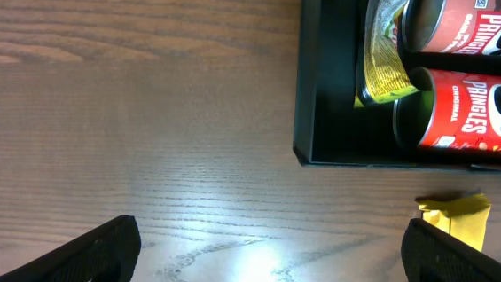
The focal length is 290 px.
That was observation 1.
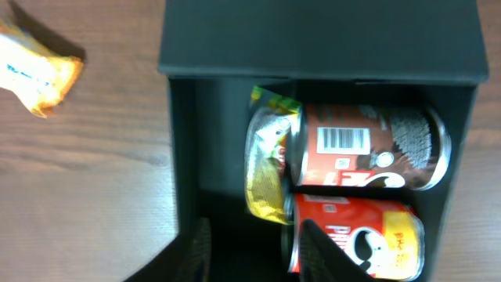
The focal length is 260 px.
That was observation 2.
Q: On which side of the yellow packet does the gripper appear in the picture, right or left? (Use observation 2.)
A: right
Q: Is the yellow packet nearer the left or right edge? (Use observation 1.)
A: right
